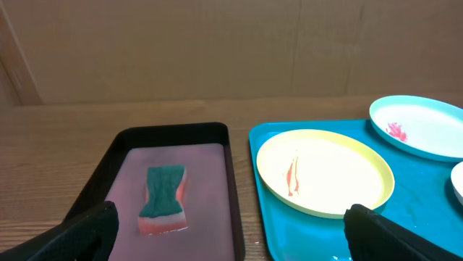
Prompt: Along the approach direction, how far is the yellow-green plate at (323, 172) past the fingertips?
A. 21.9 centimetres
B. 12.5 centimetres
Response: A

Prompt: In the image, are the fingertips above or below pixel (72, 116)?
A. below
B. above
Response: A

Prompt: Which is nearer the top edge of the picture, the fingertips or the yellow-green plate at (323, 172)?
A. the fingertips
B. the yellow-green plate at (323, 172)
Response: B

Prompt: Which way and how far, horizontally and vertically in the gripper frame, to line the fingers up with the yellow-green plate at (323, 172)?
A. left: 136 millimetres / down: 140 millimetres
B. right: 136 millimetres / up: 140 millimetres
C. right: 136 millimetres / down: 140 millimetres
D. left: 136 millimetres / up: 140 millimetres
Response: C

